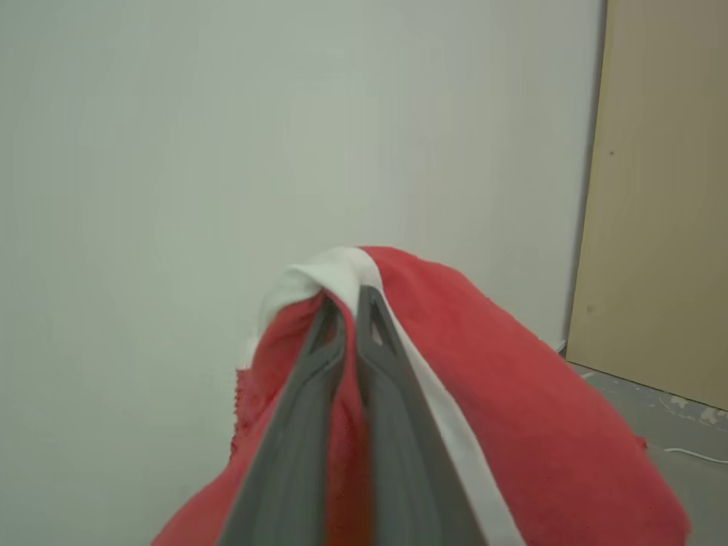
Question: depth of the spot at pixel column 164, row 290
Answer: 379 mm

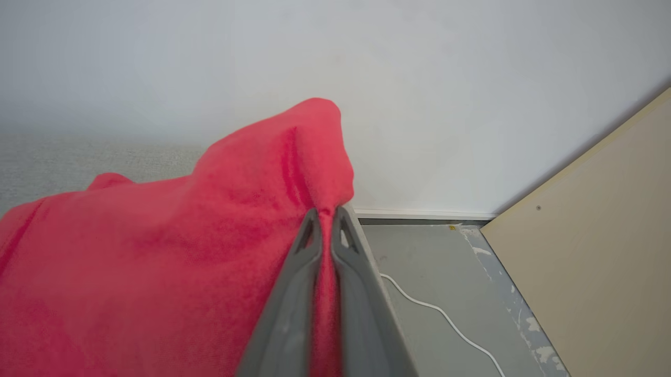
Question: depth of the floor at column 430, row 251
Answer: 811 mm

